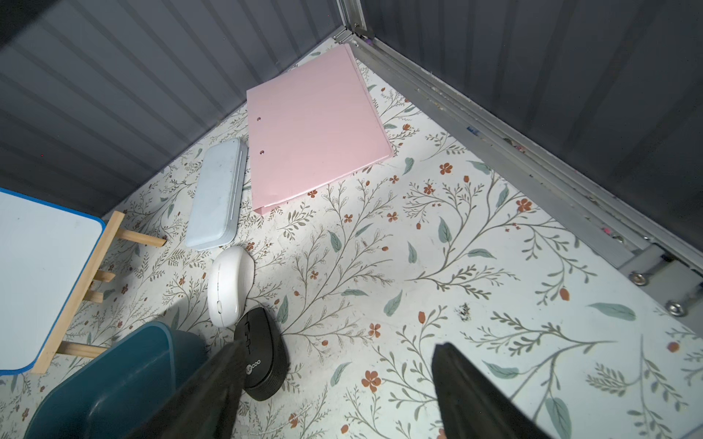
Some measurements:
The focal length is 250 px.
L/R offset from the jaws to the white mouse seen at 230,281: 0.159 m to the left.
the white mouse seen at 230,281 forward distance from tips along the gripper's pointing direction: 0.211 m.
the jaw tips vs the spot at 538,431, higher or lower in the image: Higher.
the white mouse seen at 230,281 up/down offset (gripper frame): 0.148 m down.
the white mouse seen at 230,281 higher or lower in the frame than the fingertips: Higher.
